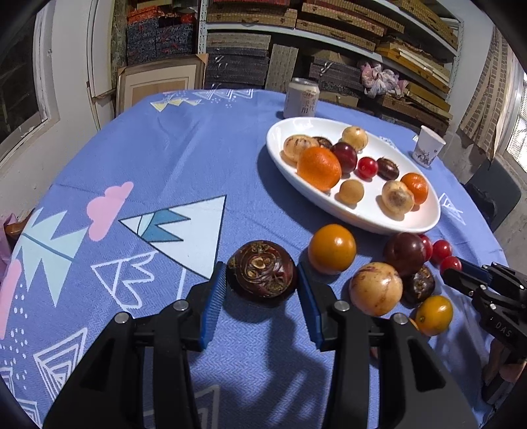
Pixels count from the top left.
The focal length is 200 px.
> Next, the distance between the small orange at <319, 167> and the dark round fruit at <260, 270>. I need it in inches. Return JSON.
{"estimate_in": 4.9}
> the dark round fruit at <260, 270>, width
I need it in inches. Return JSON.
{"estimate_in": 1.5}
> Which one is farther, camera-wise: the small orange at <319, 167> or the dark round fruit at <260, 270>? Return JSON.
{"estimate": "small orange"}
